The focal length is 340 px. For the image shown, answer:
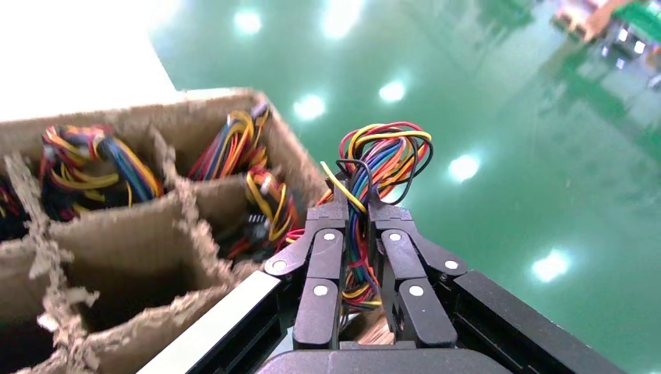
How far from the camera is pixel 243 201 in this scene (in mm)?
311

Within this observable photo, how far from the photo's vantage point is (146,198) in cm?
25.9

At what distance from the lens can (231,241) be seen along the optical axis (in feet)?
1.052

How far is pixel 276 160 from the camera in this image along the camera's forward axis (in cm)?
32.7

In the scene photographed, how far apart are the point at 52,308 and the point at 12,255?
0.143 ft

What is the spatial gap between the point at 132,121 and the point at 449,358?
300 millimetres

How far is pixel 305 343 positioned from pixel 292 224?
8.39 inches

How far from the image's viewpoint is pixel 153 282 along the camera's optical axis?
30.0 centimetres

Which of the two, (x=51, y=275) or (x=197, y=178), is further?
(x=197, y=178)

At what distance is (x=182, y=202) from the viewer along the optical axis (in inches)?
10.54

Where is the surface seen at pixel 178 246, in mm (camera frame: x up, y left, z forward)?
(-47, 132, 289)

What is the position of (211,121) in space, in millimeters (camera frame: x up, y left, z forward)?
(66, 114, 319)

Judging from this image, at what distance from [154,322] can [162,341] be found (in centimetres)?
1.9

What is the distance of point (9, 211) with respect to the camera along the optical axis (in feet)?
0.782

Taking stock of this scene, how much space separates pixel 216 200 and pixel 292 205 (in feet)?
0.225

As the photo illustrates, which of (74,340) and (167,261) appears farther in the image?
(167,261)

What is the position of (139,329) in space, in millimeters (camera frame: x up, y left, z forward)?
(-86, 119, 208)

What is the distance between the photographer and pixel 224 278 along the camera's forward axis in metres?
0.244

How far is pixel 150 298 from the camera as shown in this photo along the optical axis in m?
0.309

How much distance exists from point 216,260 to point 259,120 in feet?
0.453
